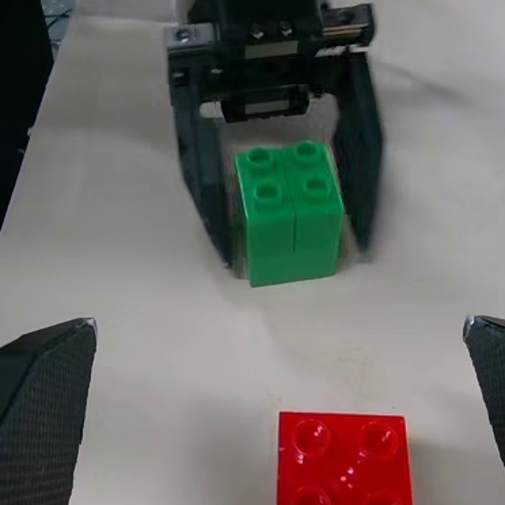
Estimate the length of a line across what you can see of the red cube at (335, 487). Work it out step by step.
Real size ≈ 2.9 cm
Edges: (277, 486), (411, 490)
Size in pixels = √((411 - 277)² + (490 - 486)²) = 134 px
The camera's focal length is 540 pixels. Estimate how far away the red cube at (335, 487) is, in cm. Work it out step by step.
Depth = focal length · real size / size in pixels = 540 · 2.9 / 134 = 11.7 cm
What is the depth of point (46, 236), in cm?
20.6
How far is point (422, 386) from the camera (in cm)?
16.6
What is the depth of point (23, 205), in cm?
21.6
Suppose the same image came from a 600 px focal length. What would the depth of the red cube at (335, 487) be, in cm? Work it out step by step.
Depth = focal length · real size / size in pixels = 600 · 2.9 / 134 = 13.0 cm
